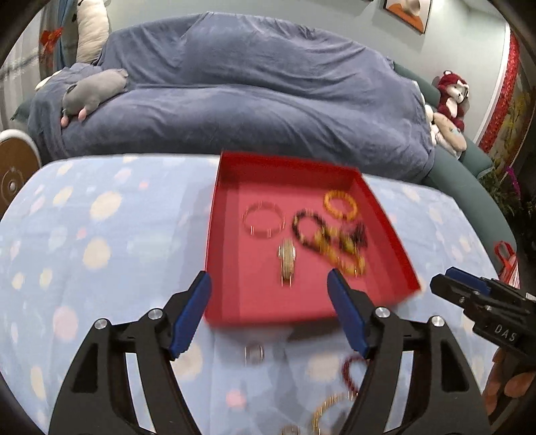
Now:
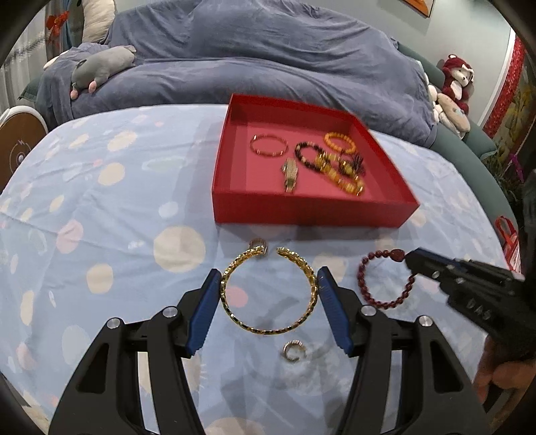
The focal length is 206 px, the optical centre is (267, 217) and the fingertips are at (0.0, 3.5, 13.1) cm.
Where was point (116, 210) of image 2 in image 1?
[105, 303]
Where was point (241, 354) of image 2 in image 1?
out of view
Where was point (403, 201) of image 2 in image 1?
[406, 285]
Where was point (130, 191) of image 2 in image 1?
[117, 280]
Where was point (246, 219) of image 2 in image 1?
[241, 322]
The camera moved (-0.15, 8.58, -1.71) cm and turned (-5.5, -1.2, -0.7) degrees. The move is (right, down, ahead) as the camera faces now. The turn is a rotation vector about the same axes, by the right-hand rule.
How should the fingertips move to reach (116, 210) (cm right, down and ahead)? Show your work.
Match in image 1: (105, 303)
Lens distortion: too large to triangulate
Depth ≈ 19.2 cm
Right of the camera ≈ -17.6 cm
Down from the camera ≈ -0.8 cm
Offset = (right, down, depth) − fingertips = (-17.6, -0.8, 19.2) − (0.0, 3.5, 13.1) = (-17.6, -4.3, 6.1) cm
Between the fingers? no
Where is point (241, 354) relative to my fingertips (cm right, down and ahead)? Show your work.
Match in image 1: out of view, so can't triangulate
Depth ≈ 13.5 cm
Right of the camera ≈ -2.1 cm
Down from the camera ≈ 10.7 cm
Offset = (right, down, depth) − fingertips = (-2.1, 10.7, 13.5) − (0.0, 3.5, 13.1) = (-2.1, 7.2, 0.4) cm
Between the fingers? no
